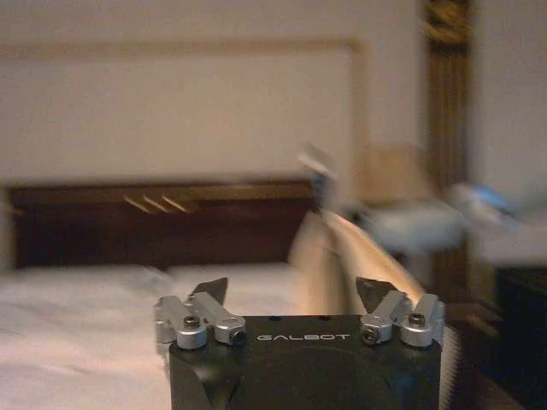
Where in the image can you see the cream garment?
(342, 257)

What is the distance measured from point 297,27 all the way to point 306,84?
1.186 ft

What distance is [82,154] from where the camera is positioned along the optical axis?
2140mm

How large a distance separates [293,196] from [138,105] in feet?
3.792

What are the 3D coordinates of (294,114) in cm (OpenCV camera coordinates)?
(12.4, -61.0, 216.6)

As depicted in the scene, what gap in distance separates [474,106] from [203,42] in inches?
70.65

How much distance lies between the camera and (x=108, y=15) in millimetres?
2097

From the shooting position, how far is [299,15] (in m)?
2.120

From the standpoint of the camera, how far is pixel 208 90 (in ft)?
7.061

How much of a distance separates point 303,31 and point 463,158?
52.16 inches

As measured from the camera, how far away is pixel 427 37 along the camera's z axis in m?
2.148

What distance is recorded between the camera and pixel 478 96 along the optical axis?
217.4 centimetres

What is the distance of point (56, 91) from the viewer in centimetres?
212.0

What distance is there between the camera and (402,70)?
84.50 inches

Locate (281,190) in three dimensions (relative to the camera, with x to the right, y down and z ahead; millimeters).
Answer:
(39, -120, 2057)
